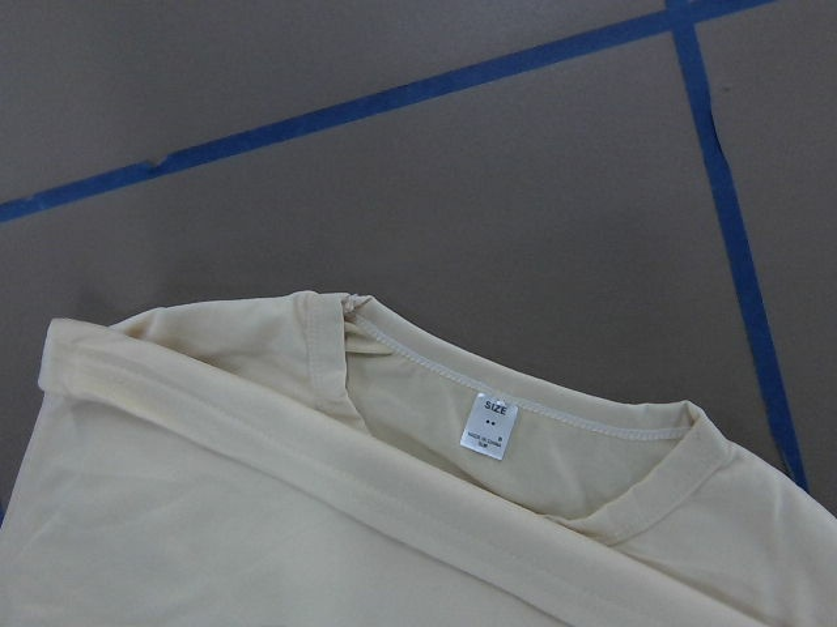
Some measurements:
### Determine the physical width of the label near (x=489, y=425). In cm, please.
2.1 centimeters

